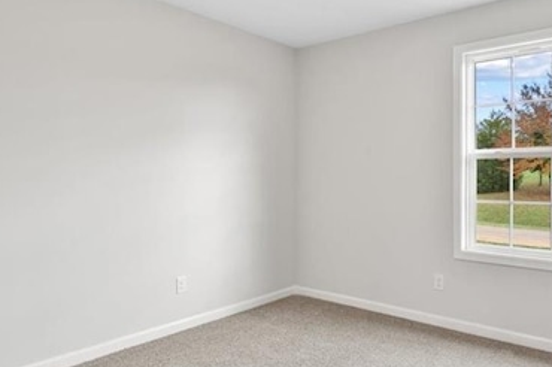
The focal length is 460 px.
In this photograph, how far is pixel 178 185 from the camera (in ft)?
11.7

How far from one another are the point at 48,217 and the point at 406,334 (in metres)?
2.58

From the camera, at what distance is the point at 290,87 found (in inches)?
179

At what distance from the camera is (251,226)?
4.16 meters

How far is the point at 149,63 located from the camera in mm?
3343

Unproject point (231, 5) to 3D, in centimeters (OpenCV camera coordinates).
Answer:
(-32, -132, 347)

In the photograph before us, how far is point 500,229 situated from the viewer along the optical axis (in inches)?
134

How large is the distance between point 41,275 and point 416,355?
2.41 m

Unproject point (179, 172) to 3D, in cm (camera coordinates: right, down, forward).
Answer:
(-73, -8, 356)

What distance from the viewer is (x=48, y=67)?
2.81 m

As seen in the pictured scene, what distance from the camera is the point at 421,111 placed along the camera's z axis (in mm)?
3716

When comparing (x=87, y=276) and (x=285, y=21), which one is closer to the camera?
(x=87, y=276)

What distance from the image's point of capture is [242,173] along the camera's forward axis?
13.4ft

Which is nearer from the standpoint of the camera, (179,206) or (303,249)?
(179,206)

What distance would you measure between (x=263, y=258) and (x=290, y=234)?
1.37 ft

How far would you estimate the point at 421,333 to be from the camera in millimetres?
3444

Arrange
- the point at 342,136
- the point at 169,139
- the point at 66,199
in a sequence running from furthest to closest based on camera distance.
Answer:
the point at 342,136 > the point at 169,139 > the point at 66,199

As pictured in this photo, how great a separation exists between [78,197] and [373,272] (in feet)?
8.04

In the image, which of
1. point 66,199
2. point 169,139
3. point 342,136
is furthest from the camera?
point 342,136

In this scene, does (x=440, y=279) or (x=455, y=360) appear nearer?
(x=455, y=360)

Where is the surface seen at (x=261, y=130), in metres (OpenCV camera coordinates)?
(-0.13, -0.48, 4.25)

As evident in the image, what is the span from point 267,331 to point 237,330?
232mm

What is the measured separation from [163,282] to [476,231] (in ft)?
7.87
